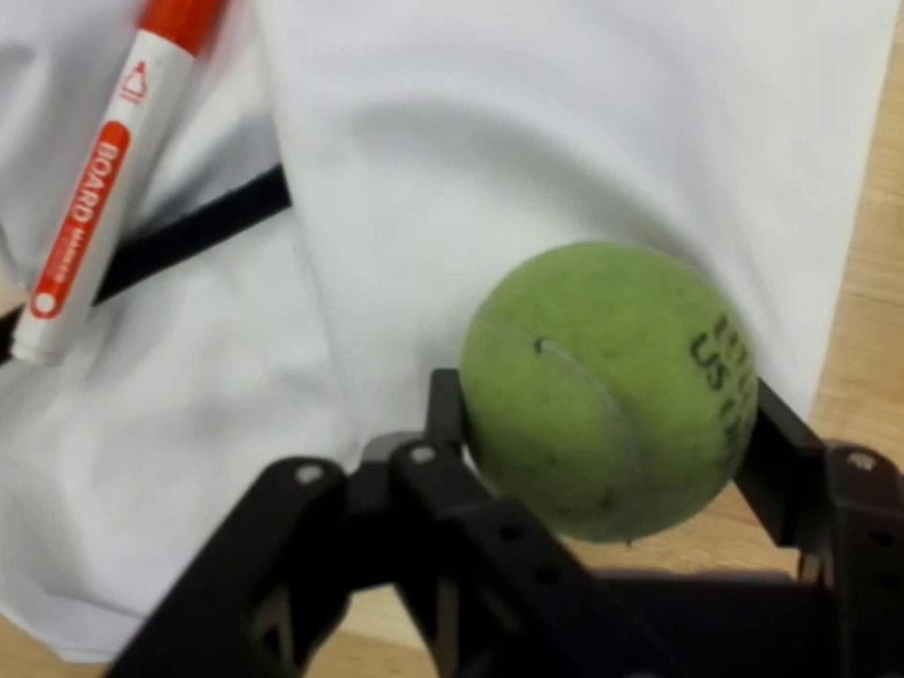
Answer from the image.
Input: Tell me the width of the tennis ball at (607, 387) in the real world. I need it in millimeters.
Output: 57
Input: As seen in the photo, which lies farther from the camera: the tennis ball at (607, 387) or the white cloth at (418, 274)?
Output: white cloth
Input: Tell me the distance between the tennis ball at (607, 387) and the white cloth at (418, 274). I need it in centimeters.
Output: 8.5
